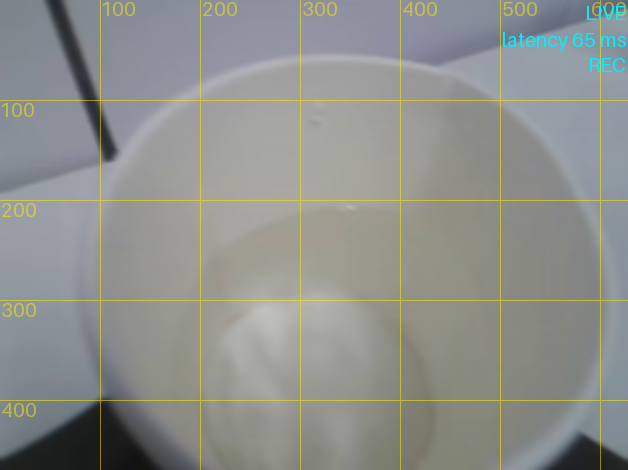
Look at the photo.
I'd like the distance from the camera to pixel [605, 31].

~16.1 in

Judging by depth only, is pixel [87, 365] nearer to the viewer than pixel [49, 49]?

yes

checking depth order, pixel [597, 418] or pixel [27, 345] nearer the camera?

pixel [597, 418]

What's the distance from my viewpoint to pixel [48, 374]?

~6.7 in

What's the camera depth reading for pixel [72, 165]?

~10.7 in

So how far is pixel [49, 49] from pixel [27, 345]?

~5.5 in

